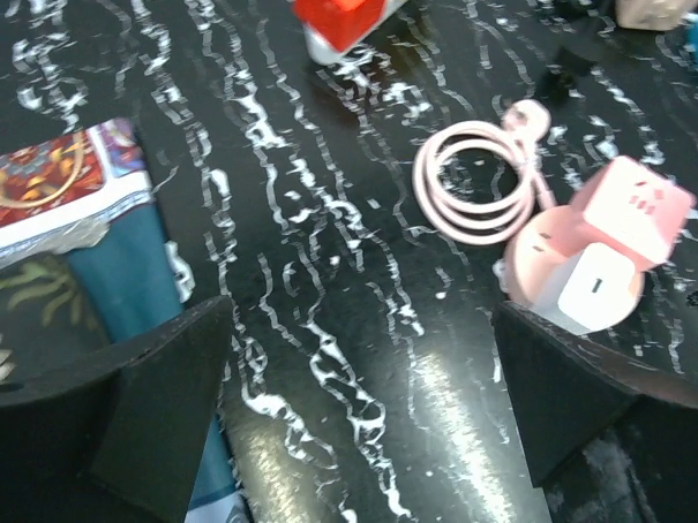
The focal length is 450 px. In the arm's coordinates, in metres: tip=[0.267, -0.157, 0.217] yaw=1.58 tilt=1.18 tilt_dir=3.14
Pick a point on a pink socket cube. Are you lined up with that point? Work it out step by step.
Pink socket cube: at (629, 209)
Spot straight below the gripper: (356, 359)
Gap right in the image ≈ 0.177 m
Gap up in the image ≈ 0.092 m
Image right, in the arm's axes = (cos(yaw), sin(yaw)) = (cos(1.58), sin(1.58)) = (-0.009, 1.000)
Image up, in the arm's axes = (-sin(yaw), cos(yaw)) = (-1.000, -0.009)
Move = gap right × image right + gap up × image up = 0.177 × (-0.009, 1.000) + 0.092 × (-1.000, -0.009) = (-0.094, 0.176) m
New position = tip + move = (0.267, -0.157) + (-0.094, 0.176) = (0.173, 0.019) m
Length of the move = √((-0.094)² + 0.176²) = 0.200 m
Lined up (within 0.02 m)? 0.200 ≥ 0.02, so no
